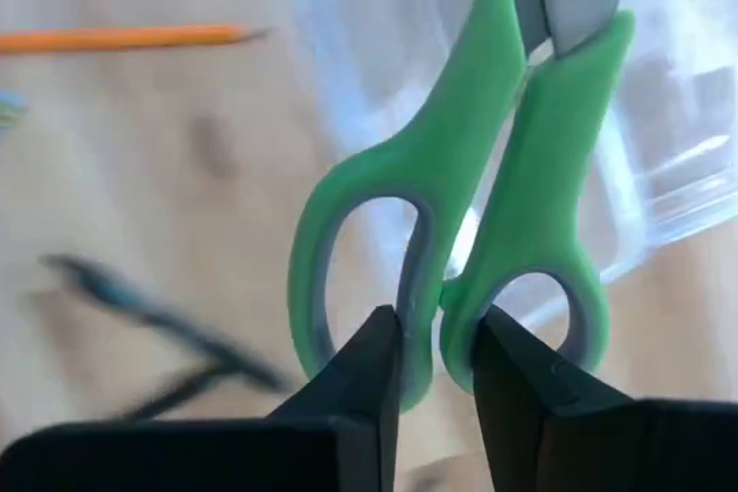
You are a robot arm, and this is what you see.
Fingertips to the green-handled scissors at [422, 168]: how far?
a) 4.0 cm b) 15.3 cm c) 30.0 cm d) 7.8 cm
a) 4.0 cm
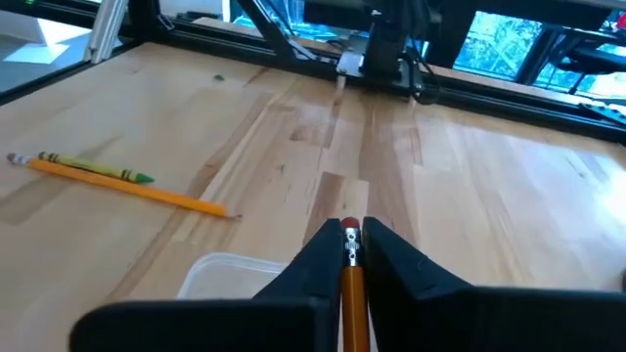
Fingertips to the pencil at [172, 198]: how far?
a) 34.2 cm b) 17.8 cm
b) 17.8 cm
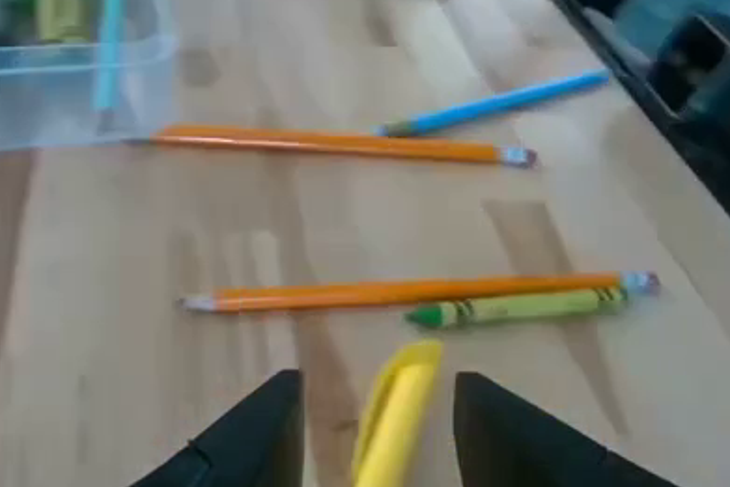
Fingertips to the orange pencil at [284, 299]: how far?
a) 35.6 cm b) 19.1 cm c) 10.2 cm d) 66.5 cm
c) 10.2 cm
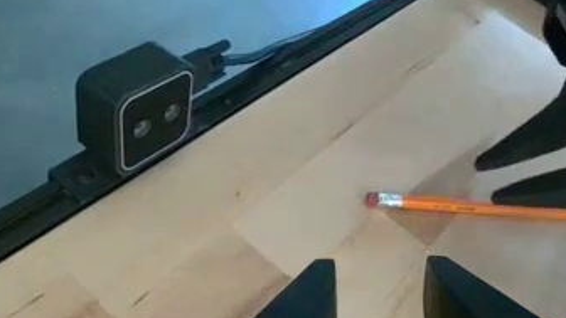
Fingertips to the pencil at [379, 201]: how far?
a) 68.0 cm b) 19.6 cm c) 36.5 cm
b) 19.6 cm
